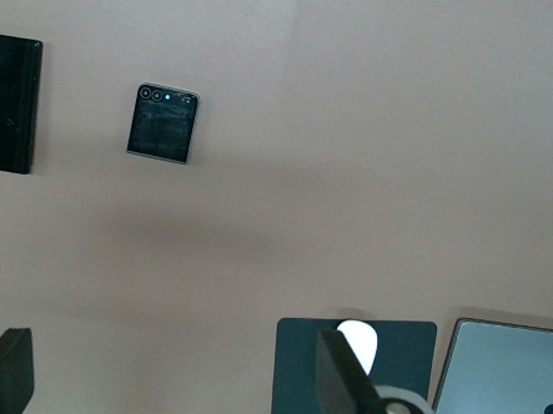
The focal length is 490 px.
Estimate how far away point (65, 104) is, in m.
0.564
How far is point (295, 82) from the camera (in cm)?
55.5
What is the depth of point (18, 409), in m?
0.138
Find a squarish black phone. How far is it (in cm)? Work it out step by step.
Position in the image: (165, 112)
Endpoints: (156, 157), (169, 87)
Apparent size = √((169 − 156)² + (157 − 87)²) = 71 px
Physical size ≈ 8.3 cm
Distance from the camera = focal length × physical size ÷ apparent size = 490 × 8.3 ÷ 71 = 57.3 cm
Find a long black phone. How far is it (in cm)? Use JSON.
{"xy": [9, 60], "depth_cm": 54.8}
